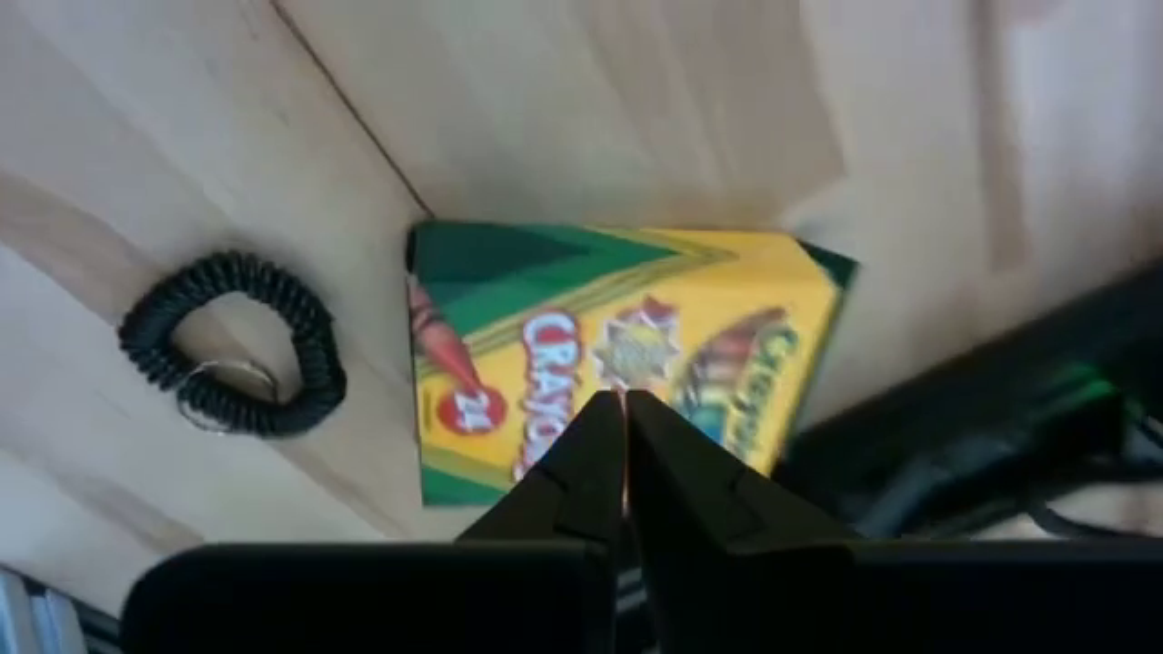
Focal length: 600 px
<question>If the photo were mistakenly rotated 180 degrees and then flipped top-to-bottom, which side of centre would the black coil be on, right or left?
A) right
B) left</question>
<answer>A</answer>
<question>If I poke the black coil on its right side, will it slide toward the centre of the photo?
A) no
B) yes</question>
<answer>A</answer>
